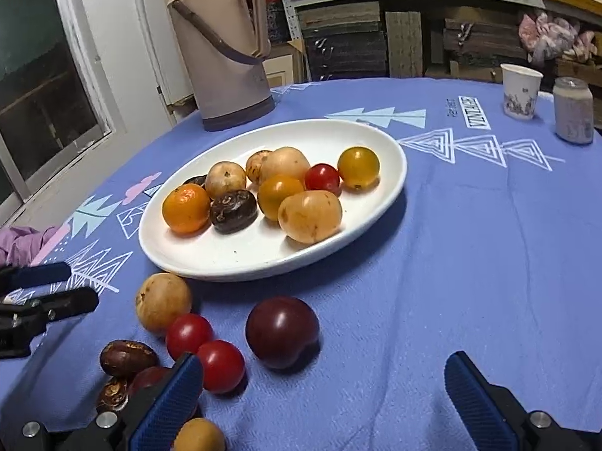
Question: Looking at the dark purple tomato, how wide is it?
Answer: 1.5 inches

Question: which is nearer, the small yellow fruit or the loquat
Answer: the small yellow fruit

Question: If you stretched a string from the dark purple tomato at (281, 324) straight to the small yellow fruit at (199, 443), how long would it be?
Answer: 2.9 inches

